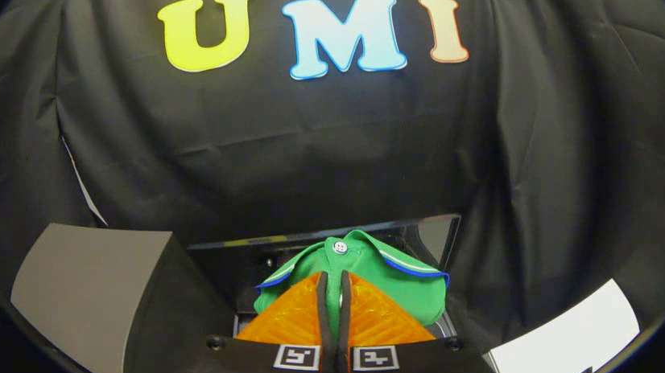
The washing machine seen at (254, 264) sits 0.319 meters from the camera.
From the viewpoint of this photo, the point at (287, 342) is 0.076 meters away.
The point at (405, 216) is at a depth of 1.033 meters.
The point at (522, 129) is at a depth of 0.679 meters.
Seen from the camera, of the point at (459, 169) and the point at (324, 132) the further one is the point at (459, 169).
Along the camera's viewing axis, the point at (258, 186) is 0.852 meters out.
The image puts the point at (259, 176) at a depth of 0.835 meters.
